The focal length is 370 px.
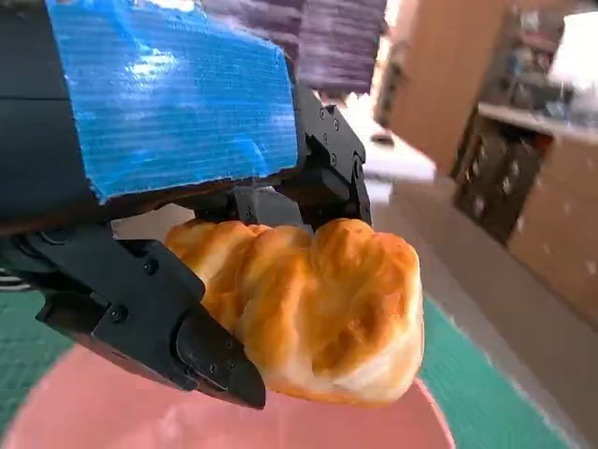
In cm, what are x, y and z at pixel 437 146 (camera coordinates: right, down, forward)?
(141.8, -81.3, 369.3)

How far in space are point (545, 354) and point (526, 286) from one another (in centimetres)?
61.7

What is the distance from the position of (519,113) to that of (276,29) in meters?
2.365

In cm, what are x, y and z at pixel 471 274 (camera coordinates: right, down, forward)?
(103.9, 28.5, 218.0)

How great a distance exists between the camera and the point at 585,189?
194.4 cm

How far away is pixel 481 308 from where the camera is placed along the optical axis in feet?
6.176

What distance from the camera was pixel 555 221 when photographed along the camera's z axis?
2.124 m

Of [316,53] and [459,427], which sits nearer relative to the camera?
[459,427]

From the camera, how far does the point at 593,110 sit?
91.58 inches

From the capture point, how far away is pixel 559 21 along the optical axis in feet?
8.546

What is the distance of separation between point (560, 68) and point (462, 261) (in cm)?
162.5

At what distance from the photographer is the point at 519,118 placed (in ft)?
8.481

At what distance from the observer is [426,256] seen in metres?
2.305

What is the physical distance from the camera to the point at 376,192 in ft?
3.503

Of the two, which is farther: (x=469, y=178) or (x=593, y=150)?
(x=469, y=178)

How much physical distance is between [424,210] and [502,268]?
0.874m

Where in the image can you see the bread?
[308,313]

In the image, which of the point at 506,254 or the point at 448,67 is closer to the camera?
the point at 506,254
